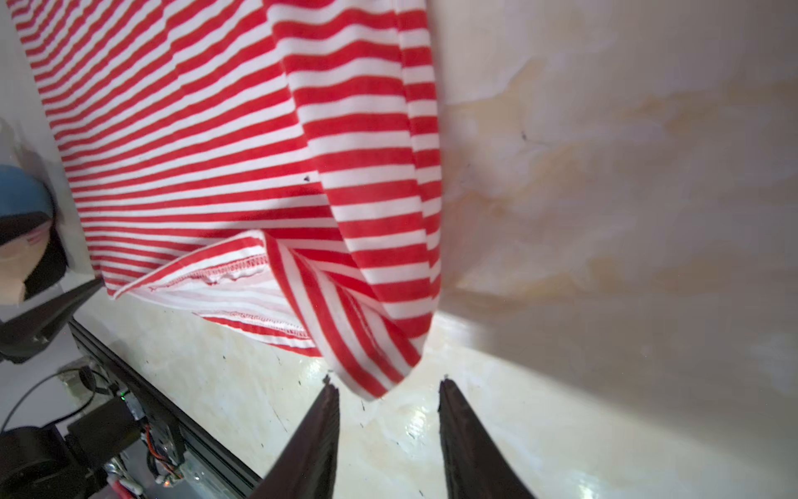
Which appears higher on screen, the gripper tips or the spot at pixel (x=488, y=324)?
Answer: In the 2D image, the spot at pixel (x=488, y=324) appears higher than the gripper tips.
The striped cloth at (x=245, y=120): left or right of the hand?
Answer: Left for the striped cloth at (x=245, y=120).
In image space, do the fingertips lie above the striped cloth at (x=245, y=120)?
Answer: No.
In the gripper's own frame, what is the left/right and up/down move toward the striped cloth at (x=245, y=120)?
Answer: You'd move 7 centimeters to the left and 8 centimeters up.
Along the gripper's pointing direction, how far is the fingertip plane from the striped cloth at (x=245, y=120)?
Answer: Approx. 7 centimeters.
